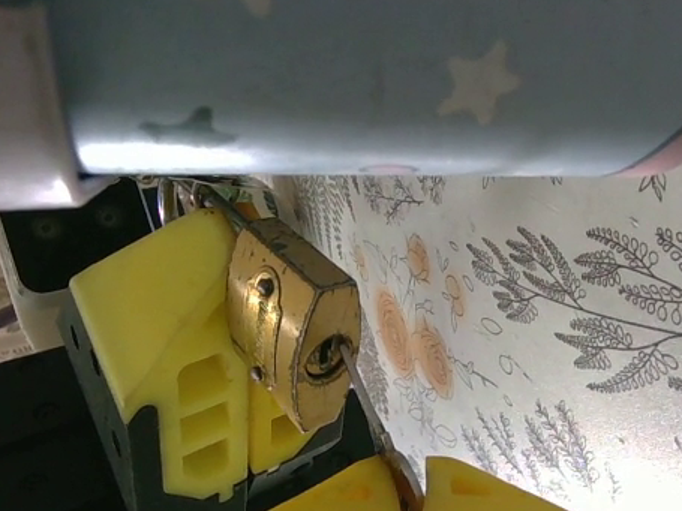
If the key seen at <402, 472> stays put and the padlock is nudged sideways toward it, is the padlock nudged left or right? right
If the photo were rotated 180 degrees, would the key seen at <402, 472> be to the right or left of the padlock? left
If this picture were rotated 90 degrees counterclockwise, which of the padlock or the key seen at <402, 472> would be further left? the padlock
Were the photo printed and hung upside down on a wall, which of the padlock or the key seen at <402, 472> would be seen nearer the ceiling? the key
